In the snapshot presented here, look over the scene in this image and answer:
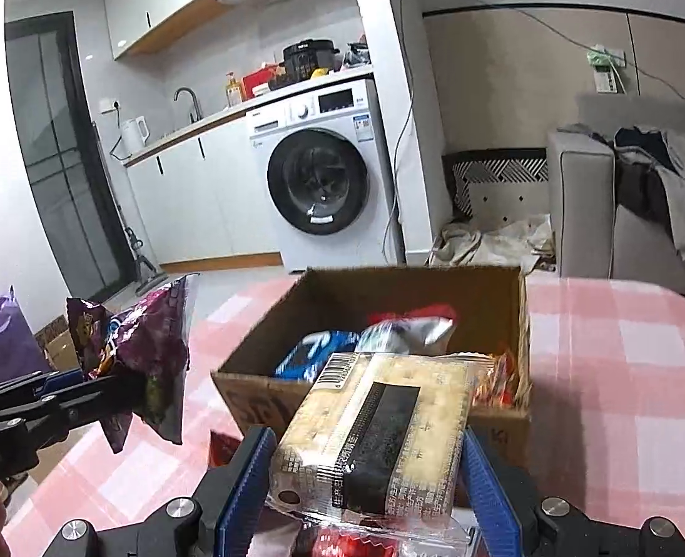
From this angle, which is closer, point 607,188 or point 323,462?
point 323,462

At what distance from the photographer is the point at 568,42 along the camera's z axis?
190.5 centimetres

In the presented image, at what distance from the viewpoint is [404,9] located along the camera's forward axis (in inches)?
72.56

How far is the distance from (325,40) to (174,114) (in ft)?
5.42

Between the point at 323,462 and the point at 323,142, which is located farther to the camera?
the point at 323,142

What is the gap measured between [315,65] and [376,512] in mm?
2549

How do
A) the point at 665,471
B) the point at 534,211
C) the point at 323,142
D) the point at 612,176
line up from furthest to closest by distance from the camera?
the point at 534,211 → the point at 323,142 → the point at 612,176 → the point at 665,471

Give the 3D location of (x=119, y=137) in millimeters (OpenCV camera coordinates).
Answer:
(-1896, -1269, 2742)

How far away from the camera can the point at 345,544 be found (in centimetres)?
19.9

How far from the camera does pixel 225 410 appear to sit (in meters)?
0.40

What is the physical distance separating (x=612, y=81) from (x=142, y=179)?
3.57m

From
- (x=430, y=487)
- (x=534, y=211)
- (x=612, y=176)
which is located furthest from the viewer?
(x=534, y=211)

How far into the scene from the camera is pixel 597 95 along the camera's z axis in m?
1.91

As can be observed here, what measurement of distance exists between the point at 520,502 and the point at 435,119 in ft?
8.40

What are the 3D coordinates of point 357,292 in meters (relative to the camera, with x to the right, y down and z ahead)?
(0.015, 0.014, 0.383)

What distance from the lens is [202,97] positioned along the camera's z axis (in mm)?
2898

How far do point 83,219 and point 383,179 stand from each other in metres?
2.40

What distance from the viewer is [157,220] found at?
2.94m

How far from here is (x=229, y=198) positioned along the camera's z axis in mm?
2528

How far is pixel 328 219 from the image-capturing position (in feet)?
7.04

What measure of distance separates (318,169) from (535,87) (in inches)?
62.24

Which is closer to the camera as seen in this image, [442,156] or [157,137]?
[442,156]

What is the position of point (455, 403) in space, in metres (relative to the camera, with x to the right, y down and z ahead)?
(0.039, 0.043, 0.125)
